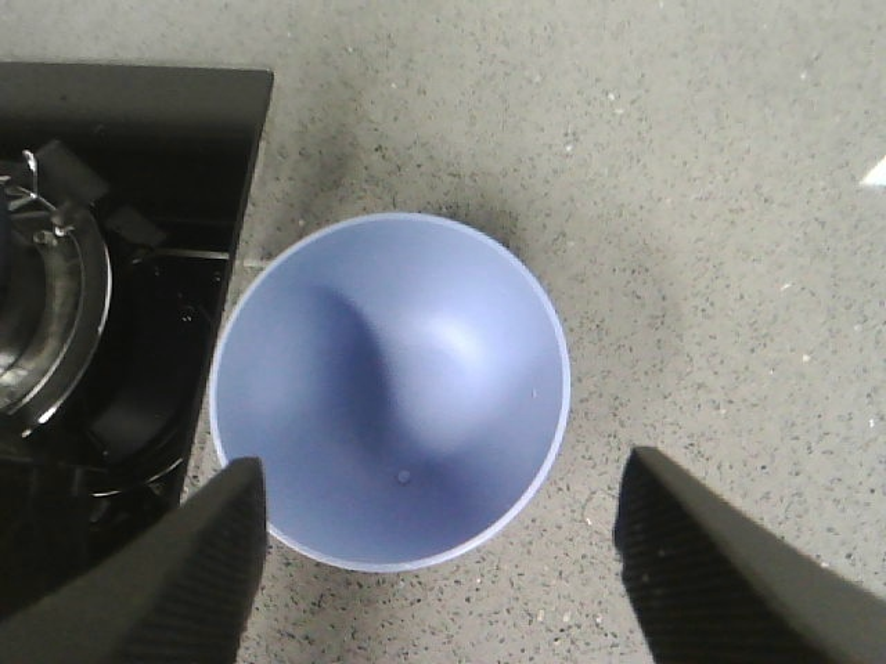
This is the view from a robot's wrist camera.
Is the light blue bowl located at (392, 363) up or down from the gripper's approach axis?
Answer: down
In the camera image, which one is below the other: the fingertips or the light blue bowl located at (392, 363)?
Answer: the fingertips
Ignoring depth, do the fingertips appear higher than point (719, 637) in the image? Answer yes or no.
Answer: yes
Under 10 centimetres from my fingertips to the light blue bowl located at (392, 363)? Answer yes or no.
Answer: no
